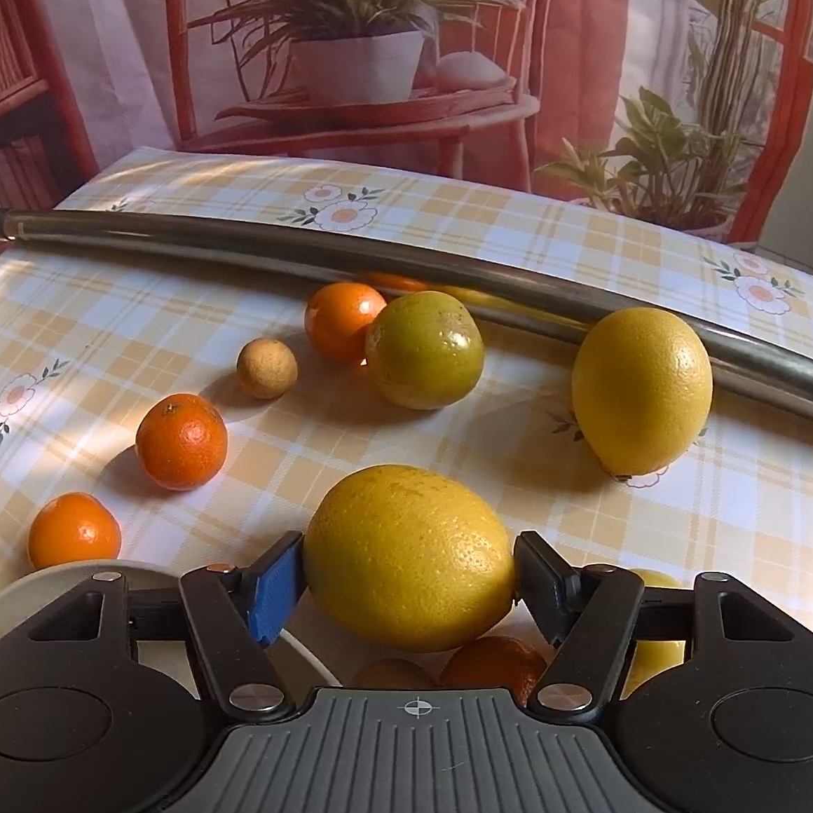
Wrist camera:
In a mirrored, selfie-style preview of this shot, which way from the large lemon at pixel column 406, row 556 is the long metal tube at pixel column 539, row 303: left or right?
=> Left.
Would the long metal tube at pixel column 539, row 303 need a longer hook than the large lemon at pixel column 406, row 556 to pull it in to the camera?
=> Yes.
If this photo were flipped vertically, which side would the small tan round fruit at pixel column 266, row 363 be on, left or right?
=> Left.
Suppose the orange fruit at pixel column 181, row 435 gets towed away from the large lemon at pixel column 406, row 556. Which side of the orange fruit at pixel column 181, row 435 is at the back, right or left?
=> Right.
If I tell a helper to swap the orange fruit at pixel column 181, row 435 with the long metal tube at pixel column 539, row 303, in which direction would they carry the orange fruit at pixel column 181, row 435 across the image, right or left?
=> Right.
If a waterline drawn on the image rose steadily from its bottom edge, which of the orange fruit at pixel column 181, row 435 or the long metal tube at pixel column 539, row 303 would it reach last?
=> The long metal tube.
